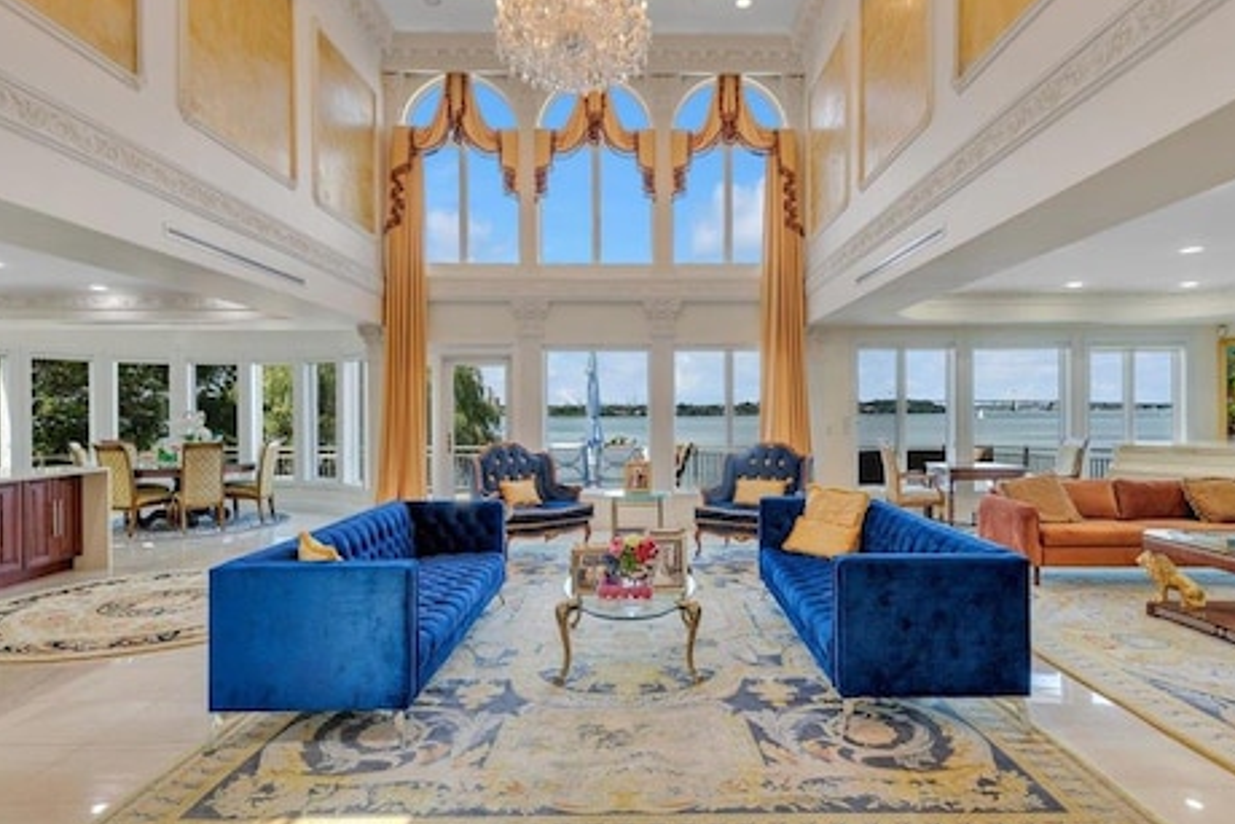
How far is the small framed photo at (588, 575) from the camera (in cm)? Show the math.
Endpoints: (588, 544), (582, 599)
Actual span ≈ 33.0 cm
Span in pixels = √((588 - 582)² + (599 - 544)²) = 55 px
Focal length ≈ 730 px
Depth = focal length × actual span / span in pixels = 730 × 33.0 / 55 = 438.0 cm
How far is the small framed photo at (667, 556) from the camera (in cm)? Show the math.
Endpoints: (670, 529), (674, 591)
Actual span ≈ 36.7 cm
Span in pixels = √((674 - 670)² + (591 - 529)²) = 62 px
Depth = focal length × actual span / span in pixels = 730 × 36.7 / 62 = 432.1 cm
